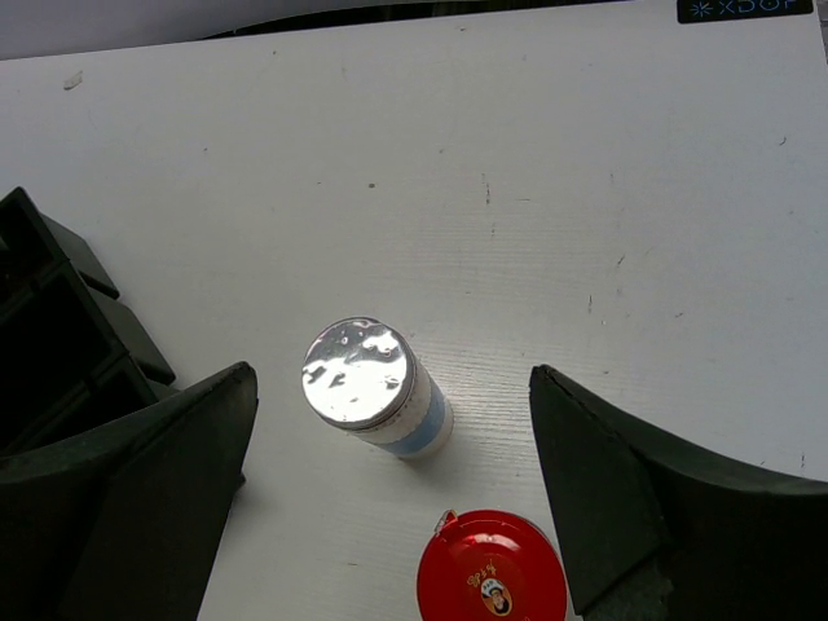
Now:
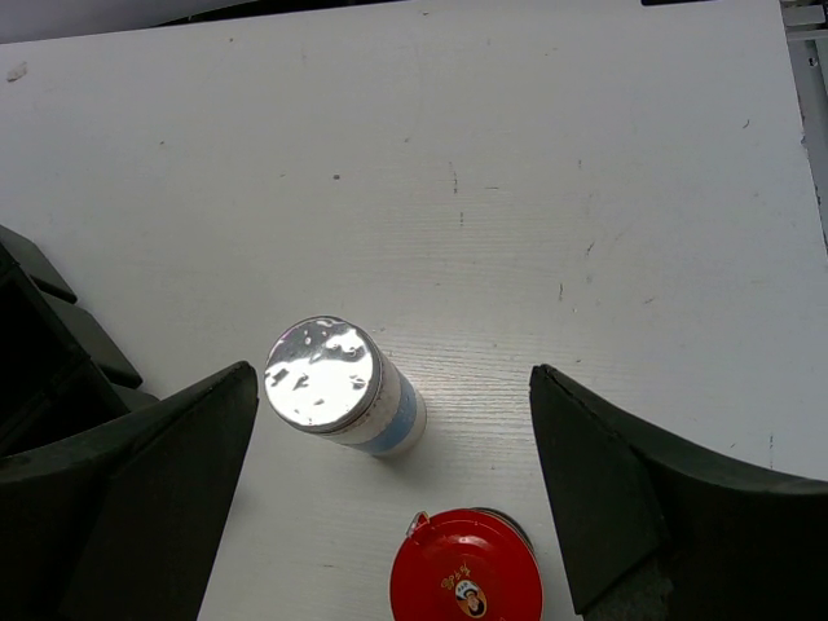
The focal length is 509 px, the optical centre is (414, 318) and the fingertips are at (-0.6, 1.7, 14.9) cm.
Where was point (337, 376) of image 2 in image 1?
[372, 375]
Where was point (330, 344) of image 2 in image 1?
[366, 344]
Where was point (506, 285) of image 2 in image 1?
[536, 295]
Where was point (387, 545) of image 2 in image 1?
[411, 546]
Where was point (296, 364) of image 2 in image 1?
[333, 362]
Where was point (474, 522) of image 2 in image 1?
[501, 521]
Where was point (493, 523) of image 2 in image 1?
[519, 523]
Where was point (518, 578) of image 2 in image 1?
[543, 579]
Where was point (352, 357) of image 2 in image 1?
[387, 358]
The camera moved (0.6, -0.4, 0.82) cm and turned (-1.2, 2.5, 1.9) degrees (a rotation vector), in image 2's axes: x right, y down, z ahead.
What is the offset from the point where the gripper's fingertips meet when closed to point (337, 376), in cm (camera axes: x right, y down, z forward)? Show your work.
Same point in image 1: (372, 375)
Lens distortion: small, but the parallax is too slight for a reliable depth
Depth by eye ~ 24.4 cm
Right of the camera = (x - centre x) * depth / focal length = (337 - 414) * 24.4 / 509 = -3.7 cm
Down from the camera = (y - centre y) * depth / focal length = (376 - 318) * 24.4 / 509 = 2.8 cm
From the fingertips = (right, down, depth) - fingertips = (-3.7, 2.8, 24.4) - (-0.6, 1.7, 14.9) = (-3.1, 1.1, 9.5) cm
Between the fingers? no
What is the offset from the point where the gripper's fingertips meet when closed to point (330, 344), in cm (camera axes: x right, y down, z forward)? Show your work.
Same point in image 1: (366, 344)
Lens distortion: small
With the camera's turn undone = (366, 344) rotated by (1.2, -2.5, -1.9) degrees = (344, 335)
Parallax in x = 344 - 330 = 14 px
Pixels from centre = 344 - 414 = -70 px
Depth = (focal length * move right - pixels from centre * move ahead) / parallax = (509 * 0.6 - (-70) * 0.82) / 14 = (305.4 - (-57.4)) / 14 = 362.8 / 14 = 25.9 cm
Right of the camera = (x - centre x) * depth / focal length = (330 - 414) * 25.9 / 509 = -4.3 cm
Down from the camera = (y - centre y) * depth / focal length = (344 - 318) * 25.9 / 509 = 1.3 cm
From the fingertips = (right, down, depth) - fingertips = (-4.3, 1.3, 25.9) - (-0.6, 1.7, 14.9) = (-3.7, -0.4, 11.0) cm
Between the fingers? no
